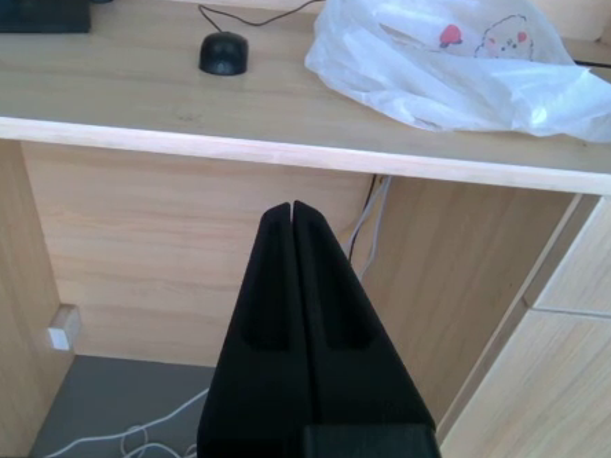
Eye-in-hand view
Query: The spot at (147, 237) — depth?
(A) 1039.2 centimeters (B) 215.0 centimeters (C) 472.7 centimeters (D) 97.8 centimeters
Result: (D)
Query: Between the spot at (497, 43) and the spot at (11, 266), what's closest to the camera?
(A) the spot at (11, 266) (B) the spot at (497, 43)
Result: (B)
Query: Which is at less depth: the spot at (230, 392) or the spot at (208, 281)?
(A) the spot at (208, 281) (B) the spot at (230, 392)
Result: (B)
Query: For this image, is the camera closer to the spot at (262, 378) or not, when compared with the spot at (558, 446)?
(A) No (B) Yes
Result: (B)
